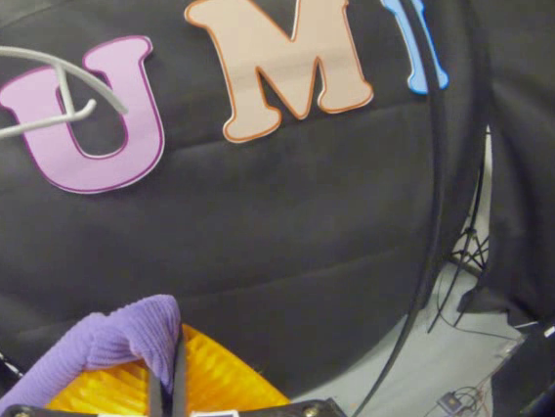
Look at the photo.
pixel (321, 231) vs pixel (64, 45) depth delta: 307 mm
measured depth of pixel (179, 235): 585 mm
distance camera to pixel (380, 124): 671 mm
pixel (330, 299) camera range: 789 mm
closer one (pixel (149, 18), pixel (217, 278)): pixel (149, 18)
